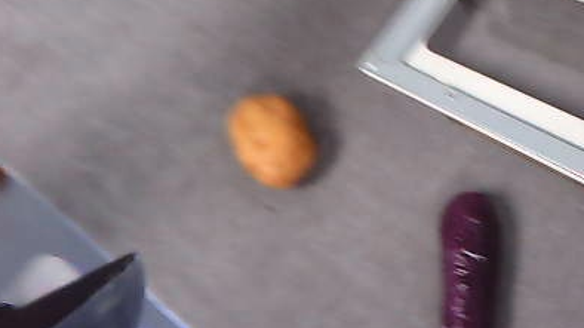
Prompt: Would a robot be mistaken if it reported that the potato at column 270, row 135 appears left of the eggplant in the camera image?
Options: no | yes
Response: no

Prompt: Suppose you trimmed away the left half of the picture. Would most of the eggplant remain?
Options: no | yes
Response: yes

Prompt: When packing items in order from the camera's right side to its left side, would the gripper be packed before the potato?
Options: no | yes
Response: yes

